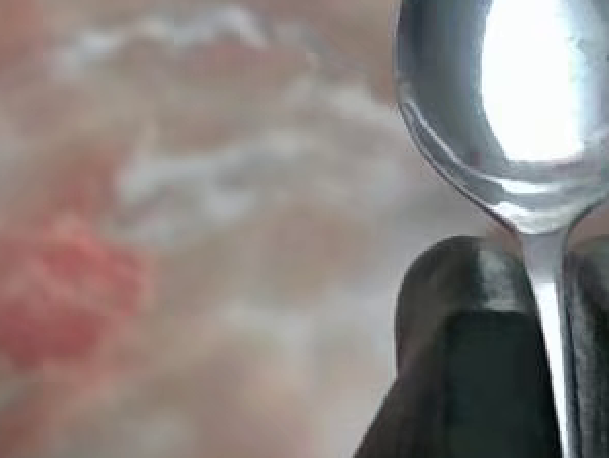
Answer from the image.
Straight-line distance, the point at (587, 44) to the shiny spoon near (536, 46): 0.7 cm.
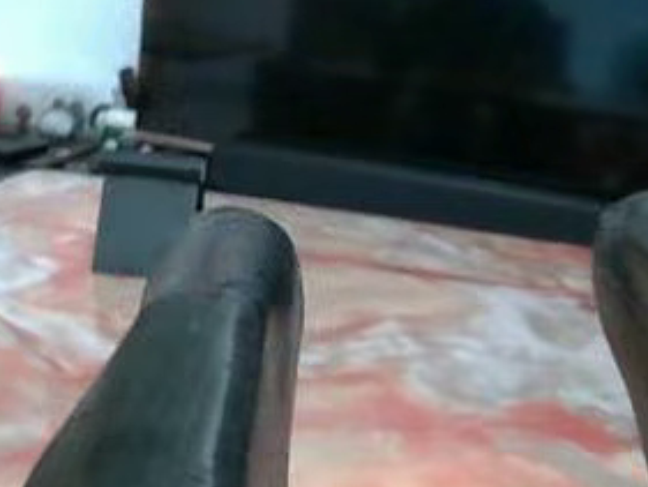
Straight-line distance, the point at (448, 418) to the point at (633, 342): 39.0 cm.
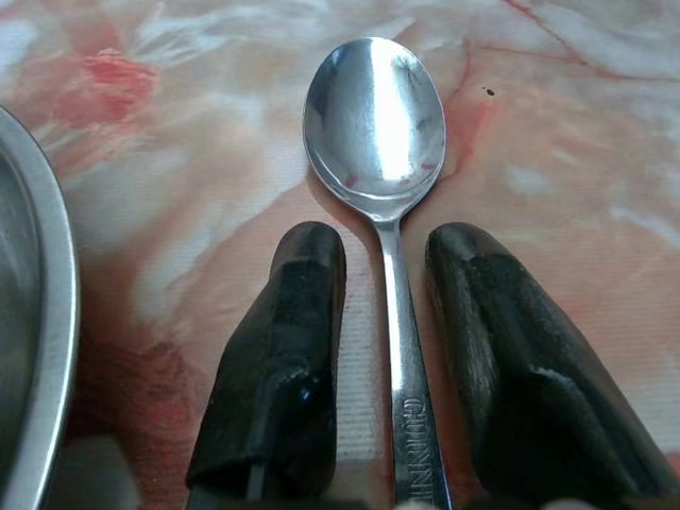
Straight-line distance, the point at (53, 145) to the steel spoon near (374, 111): 10.4 cm.
